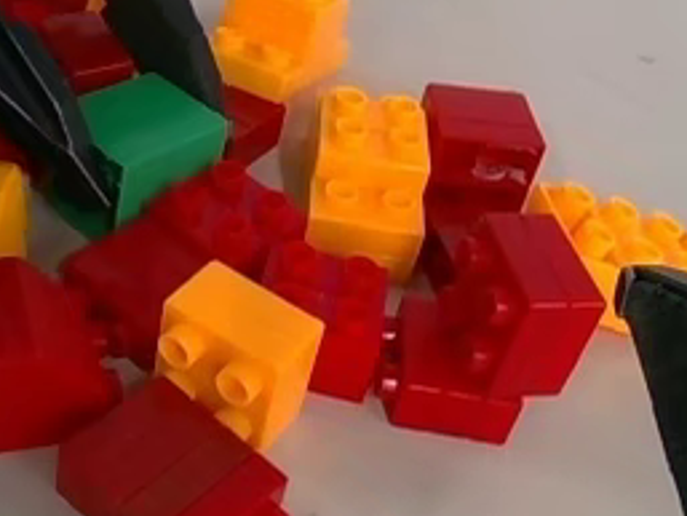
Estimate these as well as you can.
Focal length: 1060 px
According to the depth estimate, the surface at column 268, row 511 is 8 inches from the camera.
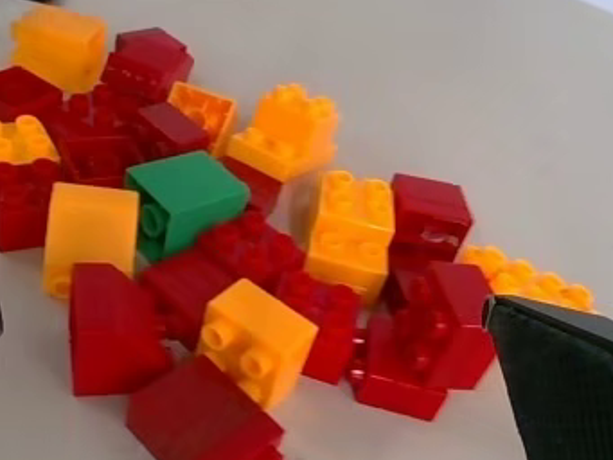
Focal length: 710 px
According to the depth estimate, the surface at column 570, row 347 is 3 inches from the camera.
